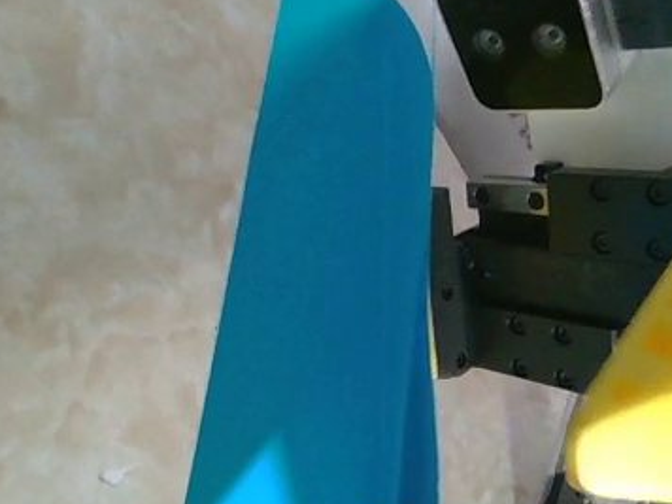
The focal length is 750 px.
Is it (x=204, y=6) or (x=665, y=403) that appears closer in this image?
(x=665, y=403)

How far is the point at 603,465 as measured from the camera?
13.0cm

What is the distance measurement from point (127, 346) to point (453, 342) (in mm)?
143

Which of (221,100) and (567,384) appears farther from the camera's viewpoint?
(221,100)

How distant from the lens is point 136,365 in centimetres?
30.9

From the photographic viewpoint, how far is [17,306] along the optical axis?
281 mm

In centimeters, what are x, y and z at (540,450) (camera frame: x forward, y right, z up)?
(53.5, 15.2, -14.7)

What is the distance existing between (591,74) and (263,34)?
1.114 feet

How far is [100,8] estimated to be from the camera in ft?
1.26

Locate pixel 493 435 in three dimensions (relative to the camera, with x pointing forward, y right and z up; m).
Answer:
(0.494, 0.108, -0.125)

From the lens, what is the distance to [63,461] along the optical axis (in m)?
0.27

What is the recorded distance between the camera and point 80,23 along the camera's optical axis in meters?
0.37

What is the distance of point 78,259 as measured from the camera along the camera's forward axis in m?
0.31

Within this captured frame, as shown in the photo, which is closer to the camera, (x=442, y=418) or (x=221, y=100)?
(x=221, y=100)

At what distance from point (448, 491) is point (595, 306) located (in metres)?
0.26

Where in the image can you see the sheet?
[331,319]

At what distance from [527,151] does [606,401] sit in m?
0.57

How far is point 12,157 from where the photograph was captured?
308mm
